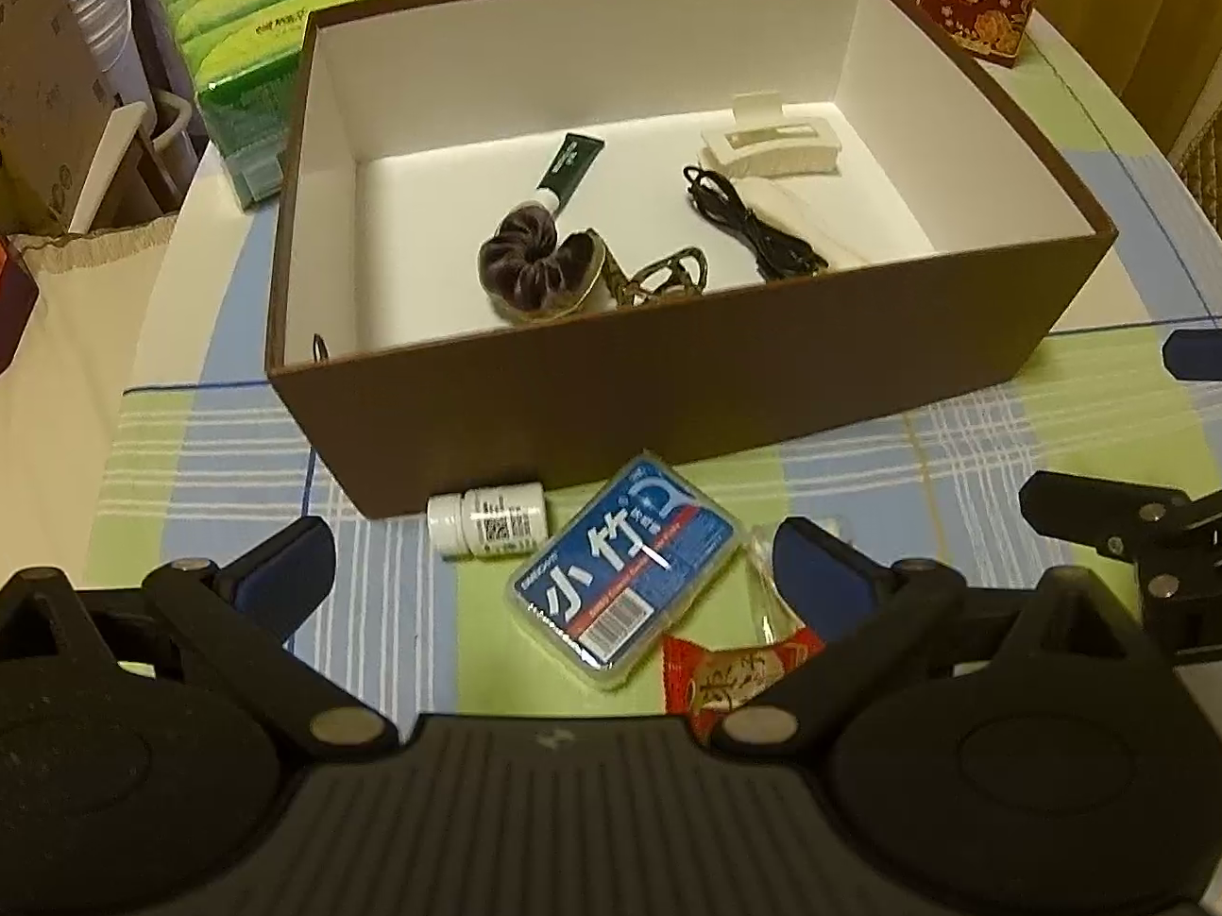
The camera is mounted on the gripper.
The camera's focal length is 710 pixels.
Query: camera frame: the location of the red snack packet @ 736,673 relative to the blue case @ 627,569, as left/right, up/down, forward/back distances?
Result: right 3.7 cm, then down 3.3 cm, then back 2.7 cm
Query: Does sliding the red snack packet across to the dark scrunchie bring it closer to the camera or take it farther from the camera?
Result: farther
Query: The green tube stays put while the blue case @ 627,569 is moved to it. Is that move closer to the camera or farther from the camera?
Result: farther
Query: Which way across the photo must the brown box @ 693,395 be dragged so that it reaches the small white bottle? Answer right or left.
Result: left
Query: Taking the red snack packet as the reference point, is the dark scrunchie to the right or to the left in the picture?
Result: left
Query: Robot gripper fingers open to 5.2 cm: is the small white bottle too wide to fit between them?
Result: no
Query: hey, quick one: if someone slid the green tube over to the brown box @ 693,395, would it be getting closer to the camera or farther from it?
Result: closer
